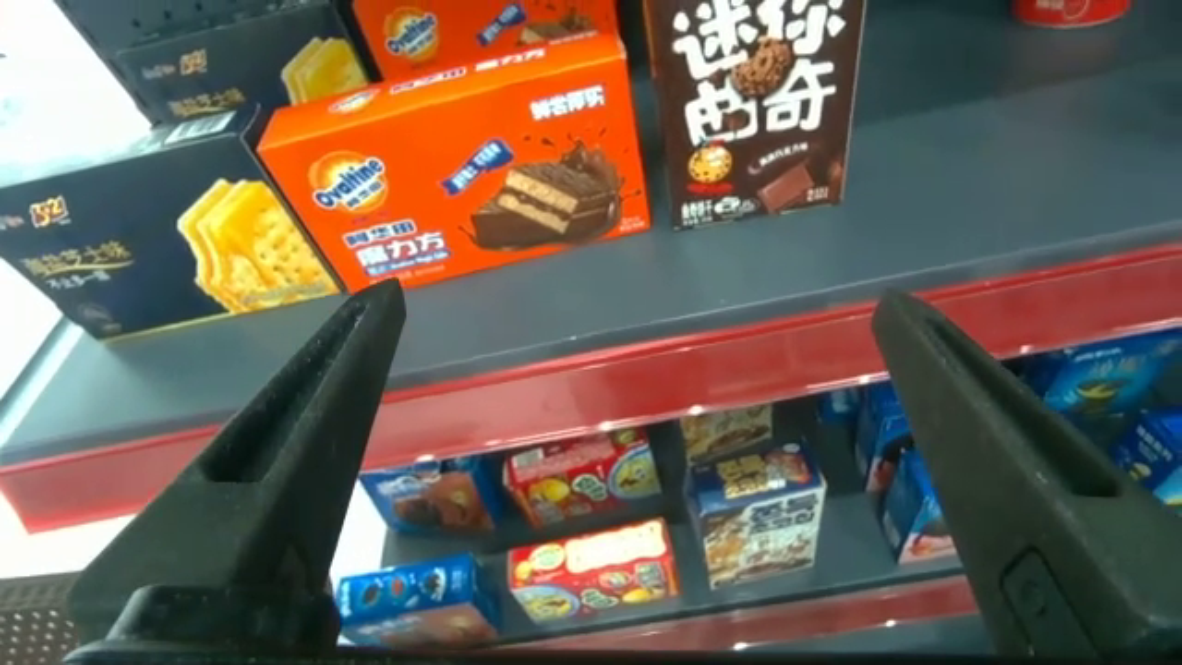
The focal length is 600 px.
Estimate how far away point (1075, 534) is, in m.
0.072
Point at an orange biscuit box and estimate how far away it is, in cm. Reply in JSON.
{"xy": [462, 176], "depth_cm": 29.5}
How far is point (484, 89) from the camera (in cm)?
26.6
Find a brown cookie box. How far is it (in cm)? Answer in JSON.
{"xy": [758, 102], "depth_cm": 27.9}
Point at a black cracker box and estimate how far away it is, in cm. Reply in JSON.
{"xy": [150, 241], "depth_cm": 32.1}
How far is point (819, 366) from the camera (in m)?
0.286
